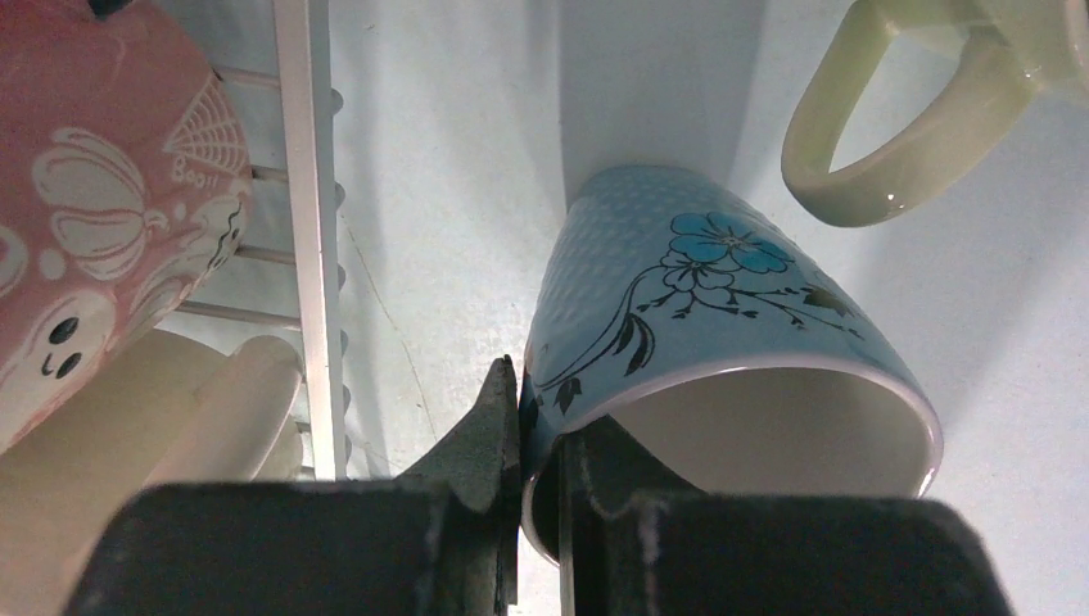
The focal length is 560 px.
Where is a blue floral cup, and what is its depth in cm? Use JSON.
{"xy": [701, 339], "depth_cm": 9.4}
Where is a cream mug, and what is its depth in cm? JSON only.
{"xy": [1019, 39], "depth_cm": 8.8}
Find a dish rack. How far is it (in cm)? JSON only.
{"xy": [311, 102], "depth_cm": 10.7}
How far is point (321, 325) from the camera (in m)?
0.138
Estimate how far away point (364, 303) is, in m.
0.215
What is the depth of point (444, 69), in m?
0.165
